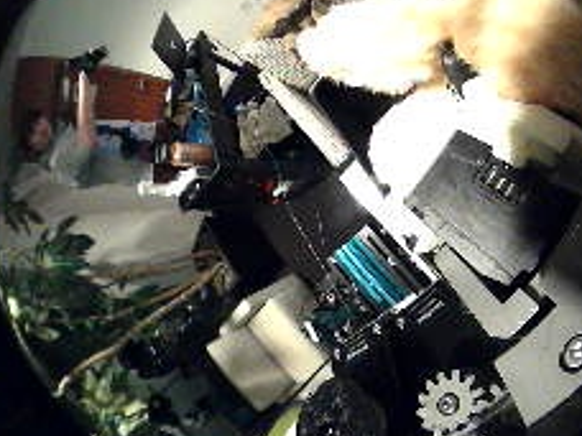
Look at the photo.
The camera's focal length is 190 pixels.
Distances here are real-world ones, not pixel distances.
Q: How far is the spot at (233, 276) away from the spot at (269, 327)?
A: Somewhere around 0.44 m.
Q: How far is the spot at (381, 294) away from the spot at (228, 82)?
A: Somewhere around 2.66 m.
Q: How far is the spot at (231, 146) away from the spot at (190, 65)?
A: Somewhere around 0.68 m.
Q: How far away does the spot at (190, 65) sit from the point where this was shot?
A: Around 0.85 m.
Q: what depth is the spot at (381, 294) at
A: Roughly 0.51 m from the viewpoint.
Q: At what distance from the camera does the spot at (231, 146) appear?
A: I'd say 0.75 m.
